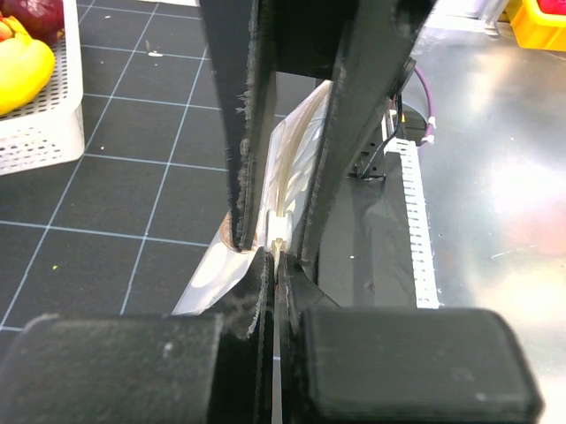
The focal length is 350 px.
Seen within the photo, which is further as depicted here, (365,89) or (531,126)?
(531,126)

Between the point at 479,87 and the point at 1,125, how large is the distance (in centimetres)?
62.0

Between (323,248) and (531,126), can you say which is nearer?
(323,248)

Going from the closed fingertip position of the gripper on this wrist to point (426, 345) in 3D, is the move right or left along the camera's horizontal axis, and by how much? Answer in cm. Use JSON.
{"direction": "right", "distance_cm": 1.7}

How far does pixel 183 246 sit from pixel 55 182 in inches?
7.07

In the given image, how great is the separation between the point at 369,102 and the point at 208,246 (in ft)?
1.031

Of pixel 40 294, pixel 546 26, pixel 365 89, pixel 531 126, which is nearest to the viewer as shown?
pixel 365 89

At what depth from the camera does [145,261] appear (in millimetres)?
366

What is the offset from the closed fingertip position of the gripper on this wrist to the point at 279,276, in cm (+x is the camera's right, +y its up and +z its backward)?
(0.2, -0.1, 4.2)

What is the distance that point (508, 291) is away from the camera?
1.225 feet

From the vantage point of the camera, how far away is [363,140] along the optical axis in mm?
98

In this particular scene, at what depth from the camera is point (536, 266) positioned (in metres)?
0.391

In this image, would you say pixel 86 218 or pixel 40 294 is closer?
pixel 40 294

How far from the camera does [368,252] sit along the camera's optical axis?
386 mm

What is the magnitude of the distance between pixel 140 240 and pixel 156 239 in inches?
0.71

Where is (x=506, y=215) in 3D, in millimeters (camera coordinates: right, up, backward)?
(273, -2, -422)

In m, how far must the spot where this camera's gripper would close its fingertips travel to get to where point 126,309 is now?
0.255

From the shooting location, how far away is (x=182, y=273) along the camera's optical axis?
1.189 feet

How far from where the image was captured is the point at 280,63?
12.5 cm

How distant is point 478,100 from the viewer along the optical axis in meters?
0.525

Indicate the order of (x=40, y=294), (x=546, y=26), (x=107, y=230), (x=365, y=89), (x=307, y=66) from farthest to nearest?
(x=546, y=26), (x=107, y=230), (x=40, y=294), (x=307, y=66), (x=365, y=89)

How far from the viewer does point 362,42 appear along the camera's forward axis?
0.273 ft

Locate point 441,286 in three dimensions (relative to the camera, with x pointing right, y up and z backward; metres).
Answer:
(0.170, -0.078, -0.371)

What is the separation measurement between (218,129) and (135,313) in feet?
0.828

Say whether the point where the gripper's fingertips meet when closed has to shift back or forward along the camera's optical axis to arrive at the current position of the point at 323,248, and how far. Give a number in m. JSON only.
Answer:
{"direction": "forward", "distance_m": 0.236}

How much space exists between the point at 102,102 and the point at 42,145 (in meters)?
0.135

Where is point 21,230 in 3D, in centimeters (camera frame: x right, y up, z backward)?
(-28.6, -1.9, -37.4)
